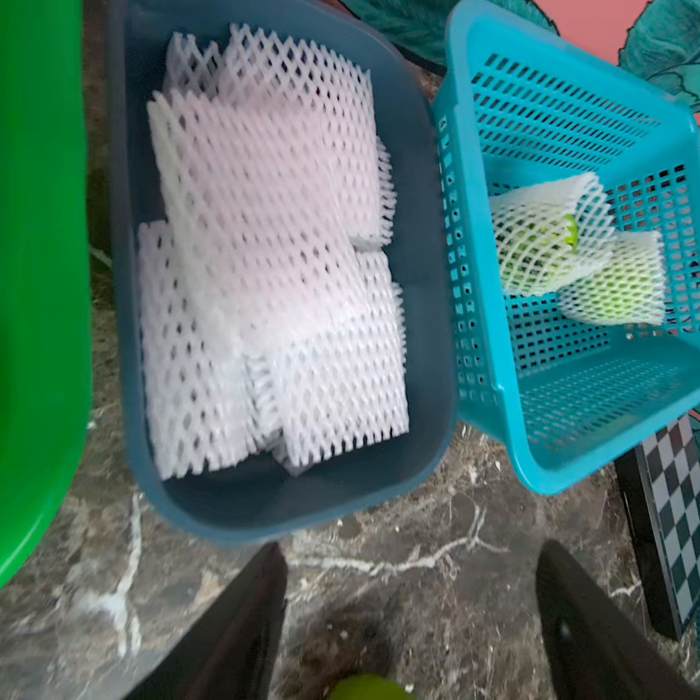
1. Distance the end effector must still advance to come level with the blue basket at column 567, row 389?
I'd say 23.0 centimeters.
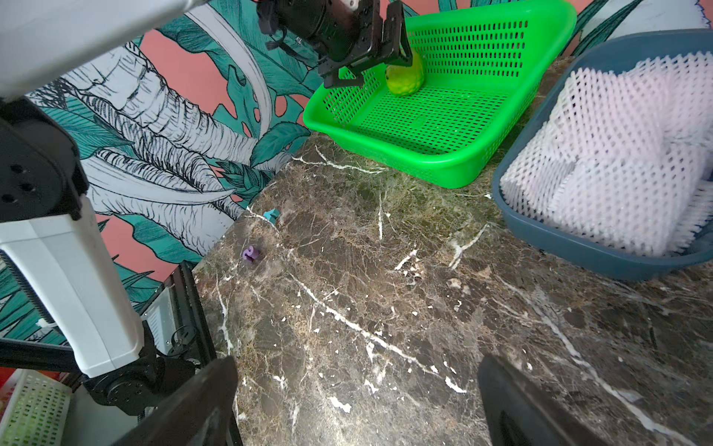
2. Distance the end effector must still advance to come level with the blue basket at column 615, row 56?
I'd say 27.4 centimeters.
